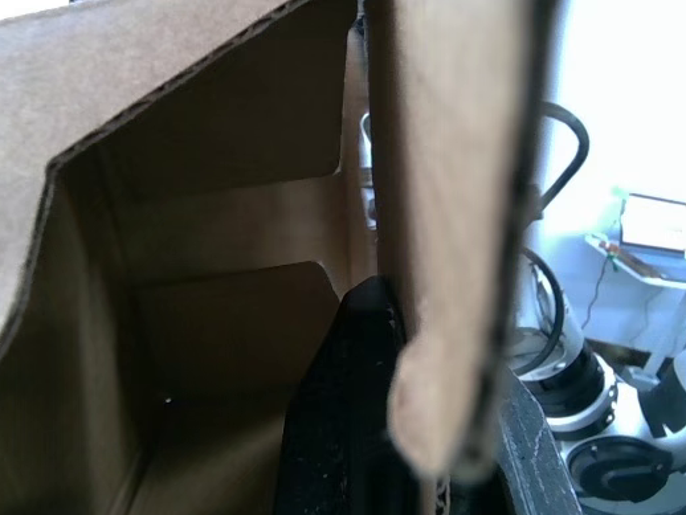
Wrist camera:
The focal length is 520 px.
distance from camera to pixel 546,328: 31.7 cm
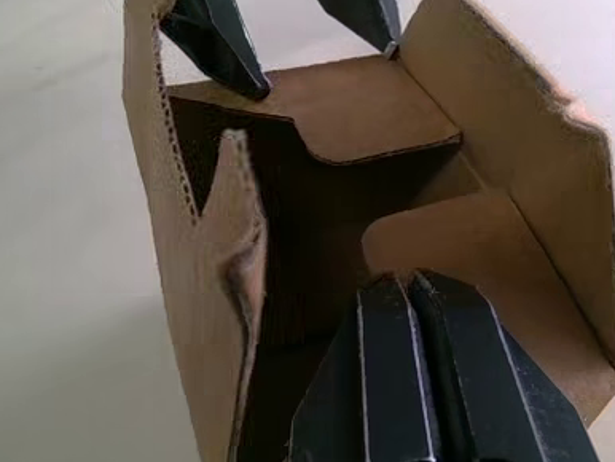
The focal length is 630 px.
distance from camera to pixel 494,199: 11.6 cm
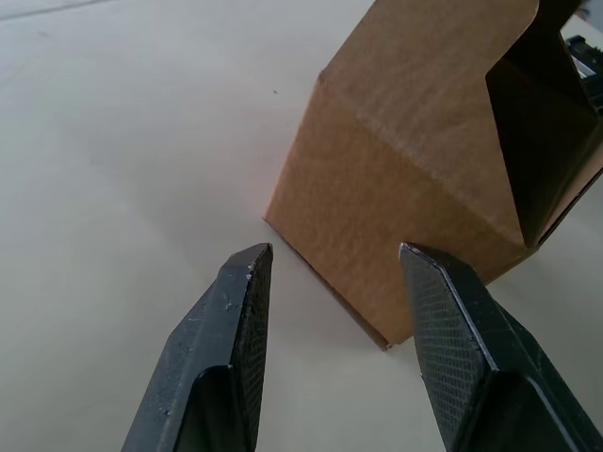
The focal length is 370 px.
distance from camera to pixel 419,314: 8.5 cm
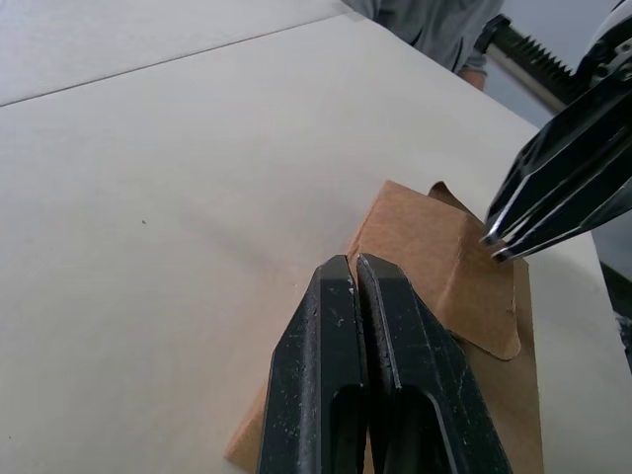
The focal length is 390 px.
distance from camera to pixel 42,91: 20.2 cm
